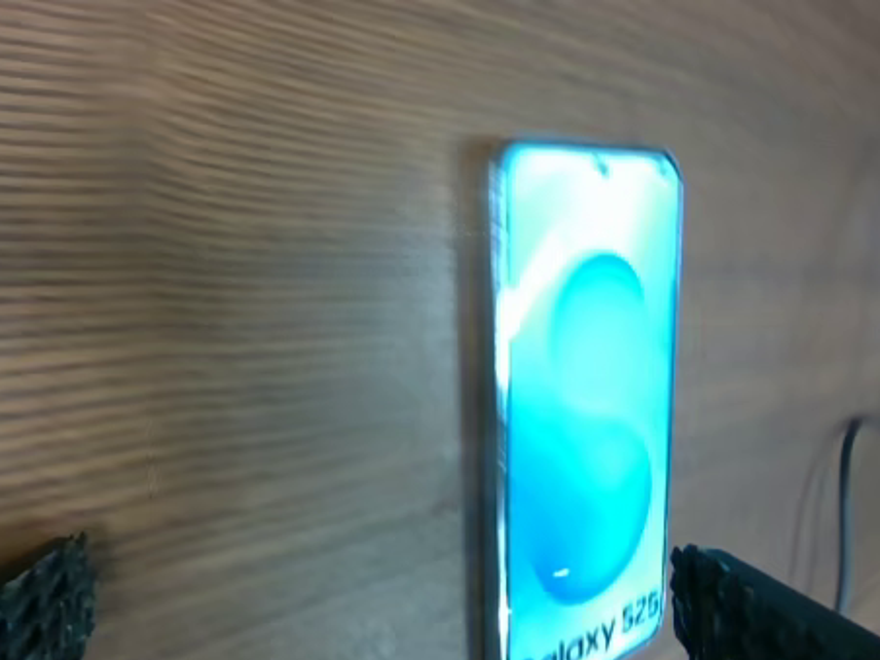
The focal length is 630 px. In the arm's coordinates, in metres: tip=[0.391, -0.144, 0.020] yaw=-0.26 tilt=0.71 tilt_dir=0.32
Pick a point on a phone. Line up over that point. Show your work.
Phone: at (583, 197)
Spot straight below the gripper: (288, 511)
Error right in the image ≈ 0.075 m
Error up in the image ≈ 0.065 m
Image right, in the arm's axes = (cos(yaw), sin(yaw)) = (cos(-0.26), sin(-0.26)) = (0.966, -0.257)
Image up, in the arm's axes = (-sin(yaw), cos(yaw)) = (0.257, 0.966)
Move = error right · image right + error up · image up = 0.075 · (0.966, -0.257) + 0.065 · (0.257, 0.966) = (0.089, 0.044) m
New position = tip + move = (0.391, -0.144) + (0.089, 0.044) = (0.480, -0.100) m
Length of the move = √(0.089² + 0.044²) = 0.099 m
Lined up already (within 0.02 m)? 0.099 ≥ 0.02, so no
